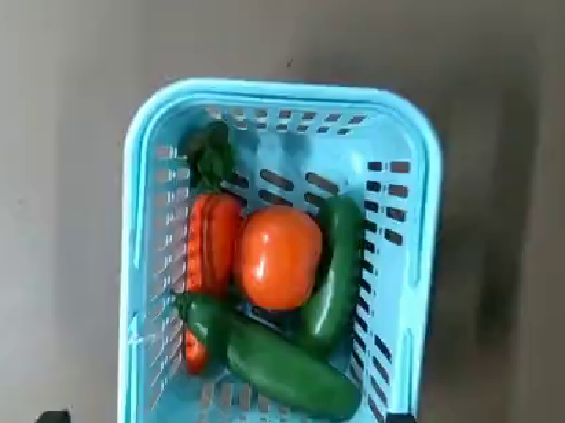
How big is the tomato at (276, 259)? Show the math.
True span ≈ 8.2 cm
Endpoints: (265, 307), (289, 208)
Span in pixels = √((289 - 265)² + (307 - 208)²) = 102 px
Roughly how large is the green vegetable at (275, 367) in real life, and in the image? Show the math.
True span ≈ 16.7 cm
Endpoints: (177, 306), (351, 414)
Span in pixels = √((351 - 177)² + (414 - 306)²) = 205 px
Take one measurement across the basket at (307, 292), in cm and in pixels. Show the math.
True span ≈ 19.8 cm
Endpoints: (122, 282), (428, 300)
Span in pixels = √((428 - 122)² + (300 - 282)²) = 307 px
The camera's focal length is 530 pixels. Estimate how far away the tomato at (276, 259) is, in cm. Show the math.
Depth = focal length × true span / span in pixels = 530 × 8.2 / 102 = 42.6 cm
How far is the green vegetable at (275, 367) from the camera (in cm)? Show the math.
Depth = focal length × true span / span in pixels = 530 × 16.7 / 205 = 43.2 cm
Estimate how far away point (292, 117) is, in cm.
37.9
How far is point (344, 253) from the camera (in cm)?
45.3
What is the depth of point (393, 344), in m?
0.371
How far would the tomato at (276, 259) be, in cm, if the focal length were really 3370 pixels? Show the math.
Depth = focal length × true span / span in pixels = 3370 × 8.2 / 102 = 270.9 cm
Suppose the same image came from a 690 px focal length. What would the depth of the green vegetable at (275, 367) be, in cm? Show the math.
Depth = focal length × true span / span in pixels = 690 × 16.7 / 205 = 56.2 cm
